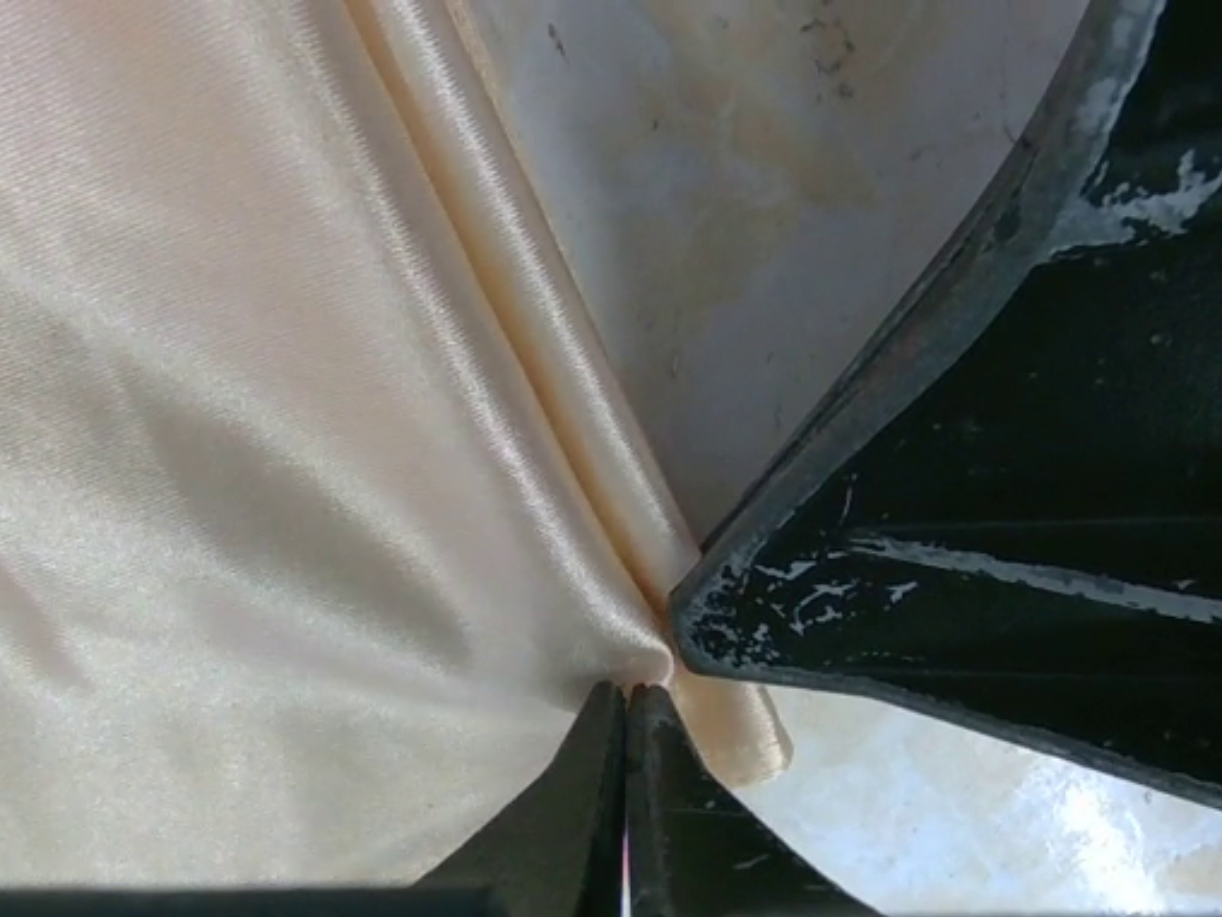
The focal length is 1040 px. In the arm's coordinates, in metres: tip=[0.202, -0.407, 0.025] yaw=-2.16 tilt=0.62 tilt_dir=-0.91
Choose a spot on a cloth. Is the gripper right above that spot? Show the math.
Cloth: pixel (143, 547)
Where the gripper would land: (617, 689)
Offset right in the image: about -0.063 m
Offset up in the image: about 0.026 m
Image right, in the arm's axes = (cos(yaw), sin(yaw)) = (cos(-2.16), sin(-2.16)) = (-0.556, -0.831)
Image up, in the arm's axes = (-sin(yaw), cos(yaw)) = (0.831, -0.556)
Move = offset right * image right + offset up * image up = -0.063 * (-0.556, -0.831) + 0.026 * (0.831, -0.556) = (0.057, 0.038) m
Target = tip + move = (0.202, -0.407) + (0.057, 0.038) = (0.259, -0.369) m
Length of the move = sqrt(0.057^2 + 0.038^2) = 0.069 m
Lined up (within 0.02 m)? 0.069 >= 0.02, so no
